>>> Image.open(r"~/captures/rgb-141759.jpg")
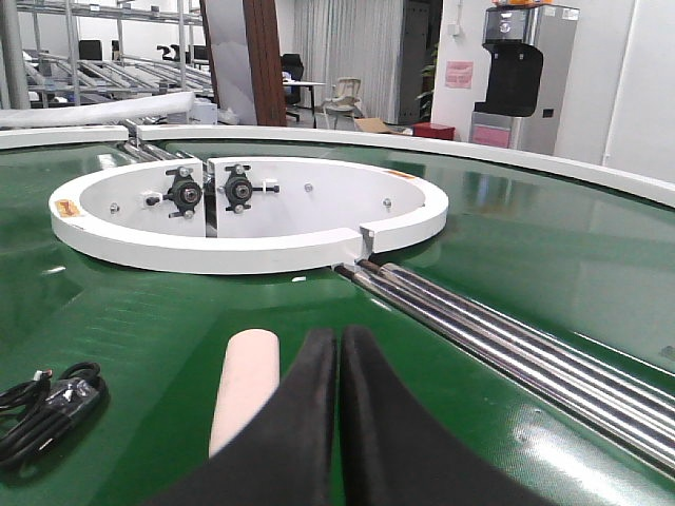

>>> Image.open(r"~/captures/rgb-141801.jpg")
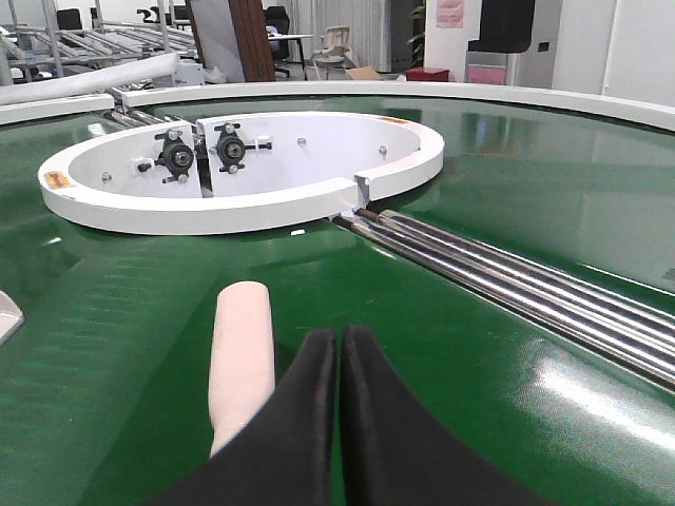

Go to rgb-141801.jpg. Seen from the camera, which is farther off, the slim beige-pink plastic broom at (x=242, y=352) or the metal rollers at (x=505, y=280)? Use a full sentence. Of the slim beige-pink plastic broom at (x=242, y=352) and the metal rollers at (x=505, y=280), the camera is farther from the metal rollers.
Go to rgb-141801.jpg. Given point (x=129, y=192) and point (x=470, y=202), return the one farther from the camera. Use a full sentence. Of point (x=129, y=192) and point (x=470, y=202), the one with the larger depth is point (x=129, y=192).
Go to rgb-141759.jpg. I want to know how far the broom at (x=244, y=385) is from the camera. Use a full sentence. The z-distance from the camera to the broom at (x=244, y=385) is 13.2 inches.
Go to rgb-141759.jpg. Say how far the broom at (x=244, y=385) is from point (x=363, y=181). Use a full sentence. A straight line from the broom at (x=244, y=385) to point (x=363, y=181) would be 32.1 inches long.
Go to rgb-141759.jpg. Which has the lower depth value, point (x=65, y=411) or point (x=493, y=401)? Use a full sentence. Comparing how far point (x=65, y=411) and point (x=493, y=401) are from the camera, the nearer is point (x=65, y=411).
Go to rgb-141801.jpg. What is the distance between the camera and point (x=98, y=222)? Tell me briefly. The photo places point (x=98, y=222) at a depth of 24.9 inches.
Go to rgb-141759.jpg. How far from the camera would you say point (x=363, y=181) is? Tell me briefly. The camera's distance to point (x=363, y=181) comes out to 43.8 inches.
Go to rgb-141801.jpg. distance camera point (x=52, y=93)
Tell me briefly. The distance between the lens and point (x=52, y=93) is 70.9 inches.
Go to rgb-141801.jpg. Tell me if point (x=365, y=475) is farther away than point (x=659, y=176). No
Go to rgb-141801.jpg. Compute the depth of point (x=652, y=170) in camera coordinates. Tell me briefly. The distance between the lens and point (x=652, y=170) is 32.4 inches.
